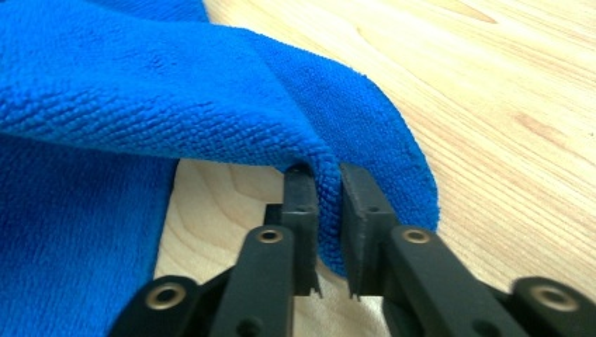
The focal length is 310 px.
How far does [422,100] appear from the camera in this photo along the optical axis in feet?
0.469

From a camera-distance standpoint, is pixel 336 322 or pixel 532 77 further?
pixel 532 77

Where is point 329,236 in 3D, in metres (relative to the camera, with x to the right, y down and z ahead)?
(0.010, 0.021, 0.093)

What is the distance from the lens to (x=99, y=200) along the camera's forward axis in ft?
0.351

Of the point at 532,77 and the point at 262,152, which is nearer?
the point at 262,152

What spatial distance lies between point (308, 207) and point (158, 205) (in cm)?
6.3

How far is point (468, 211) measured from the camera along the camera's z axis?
0.386 ft

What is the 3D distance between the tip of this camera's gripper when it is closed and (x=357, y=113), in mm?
34

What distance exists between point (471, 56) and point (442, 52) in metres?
0.014

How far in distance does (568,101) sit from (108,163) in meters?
0.198

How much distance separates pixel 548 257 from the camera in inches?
4.26

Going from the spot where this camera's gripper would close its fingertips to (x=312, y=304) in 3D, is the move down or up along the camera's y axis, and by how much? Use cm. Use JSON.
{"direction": "down", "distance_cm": 3.8}

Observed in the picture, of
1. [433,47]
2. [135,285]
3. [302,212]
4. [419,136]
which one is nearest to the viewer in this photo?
[302,212]

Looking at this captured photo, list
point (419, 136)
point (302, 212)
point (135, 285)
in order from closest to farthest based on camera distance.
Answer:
point (302, 212) < point (135, 285) < point (419, 136)

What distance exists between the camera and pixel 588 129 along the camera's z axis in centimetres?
13.2

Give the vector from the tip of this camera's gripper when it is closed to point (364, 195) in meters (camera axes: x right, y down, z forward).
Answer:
(0.009, -0.001, -0.031)

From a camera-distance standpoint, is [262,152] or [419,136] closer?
[262,152]

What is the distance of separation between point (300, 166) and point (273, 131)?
0.015m

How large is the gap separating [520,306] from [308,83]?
104 mm

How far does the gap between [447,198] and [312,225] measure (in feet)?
0.235

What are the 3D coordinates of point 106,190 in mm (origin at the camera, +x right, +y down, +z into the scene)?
(-69, 8, 109)

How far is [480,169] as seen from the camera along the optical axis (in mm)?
125

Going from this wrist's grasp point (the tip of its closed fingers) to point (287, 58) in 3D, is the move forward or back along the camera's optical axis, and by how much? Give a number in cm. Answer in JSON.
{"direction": "forward", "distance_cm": 2.7}

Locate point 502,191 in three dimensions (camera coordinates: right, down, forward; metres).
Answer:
(0.082, 0.009, 0.120)

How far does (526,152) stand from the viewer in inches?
5.03

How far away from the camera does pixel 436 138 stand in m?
0.133

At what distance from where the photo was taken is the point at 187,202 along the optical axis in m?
0.125
